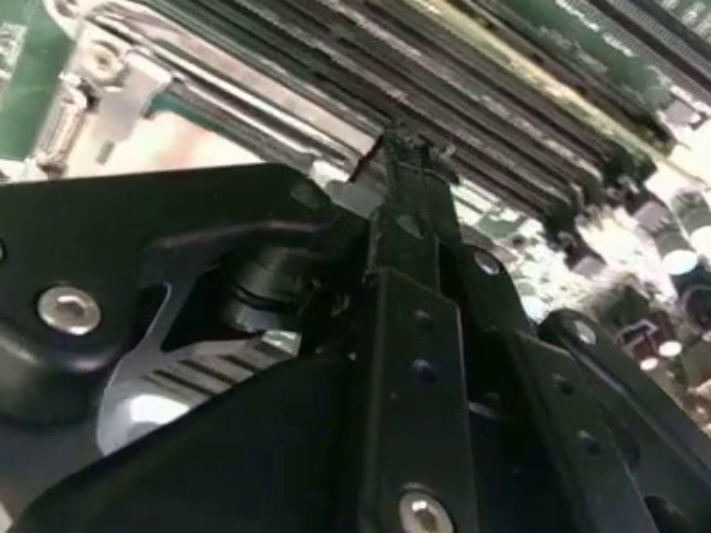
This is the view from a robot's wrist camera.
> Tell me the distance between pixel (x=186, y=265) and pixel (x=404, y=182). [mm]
58 mm
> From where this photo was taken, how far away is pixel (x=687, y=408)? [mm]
202 mm
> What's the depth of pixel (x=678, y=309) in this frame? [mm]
198 mm
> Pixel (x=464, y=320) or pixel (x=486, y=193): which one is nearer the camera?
Pixel (x=464, y=320)
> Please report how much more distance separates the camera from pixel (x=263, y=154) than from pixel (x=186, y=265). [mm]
80 mm
